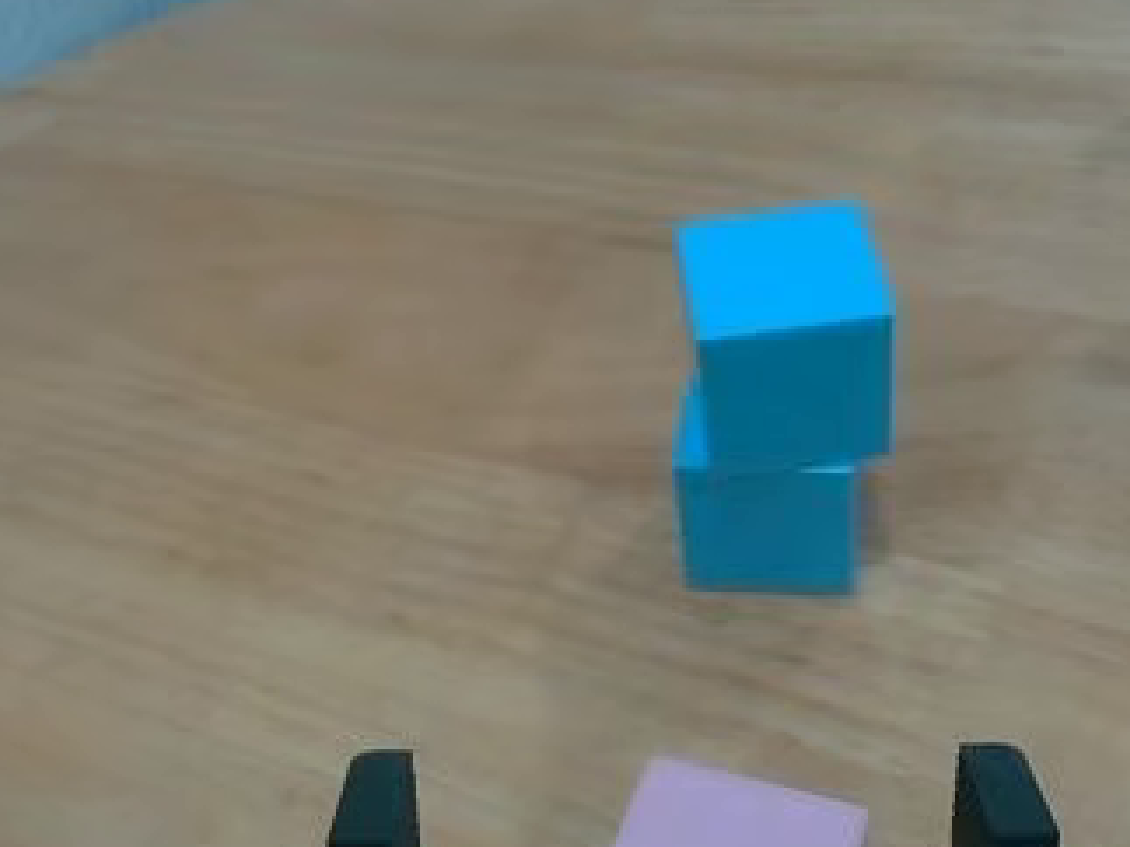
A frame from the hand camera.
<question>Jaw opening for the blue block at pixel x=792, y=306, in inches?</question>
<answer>1.1</answer>
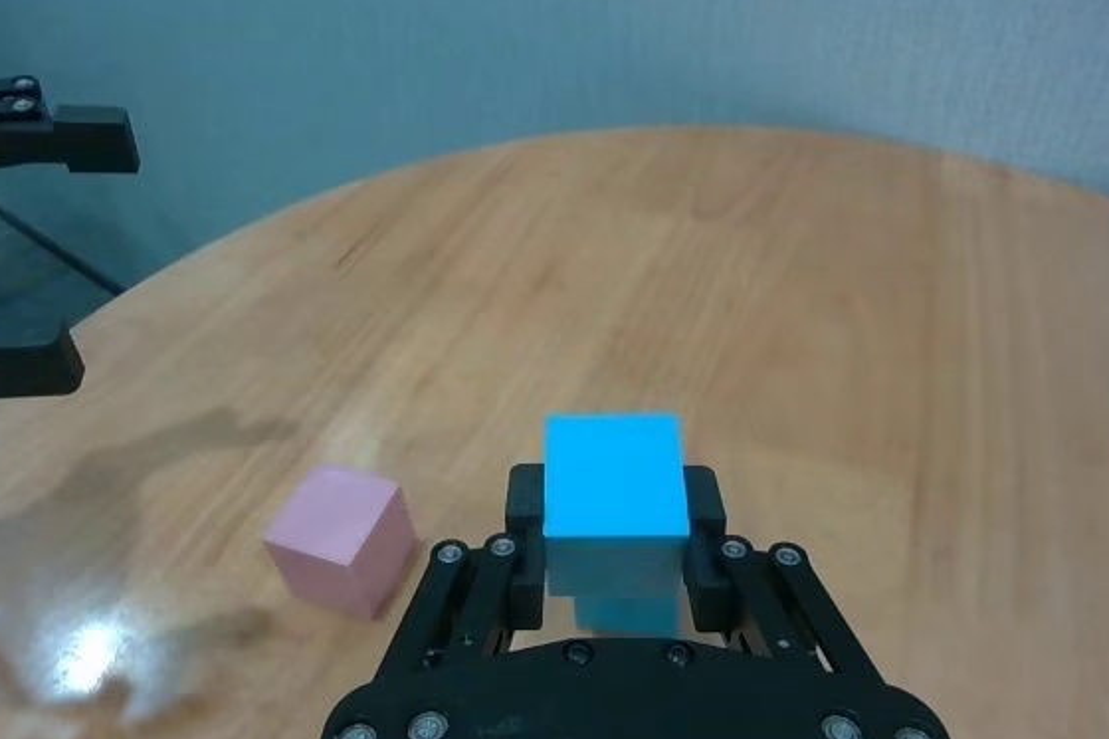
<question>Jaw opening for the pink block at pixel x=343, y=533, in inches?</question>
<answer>1.7</answer>
